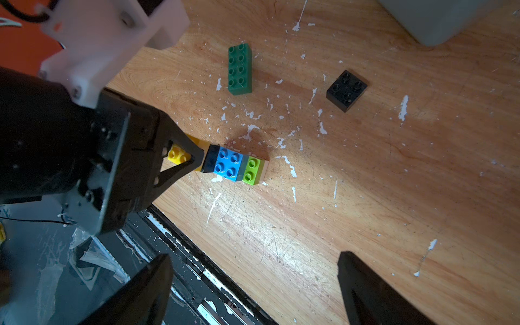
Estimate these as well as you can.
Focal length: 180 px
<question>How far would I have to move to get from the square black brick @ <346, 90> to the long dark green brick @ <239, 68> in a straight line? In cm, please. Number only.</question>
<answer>14.8</answer>
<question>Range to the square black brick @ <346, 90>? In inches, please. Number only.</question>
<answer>8.5</answer>
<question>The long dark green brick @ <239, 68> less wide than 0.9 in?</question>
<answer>Nope.</answer>
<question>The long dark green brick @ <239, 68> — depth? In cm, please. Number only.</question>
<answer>26.6</answer>
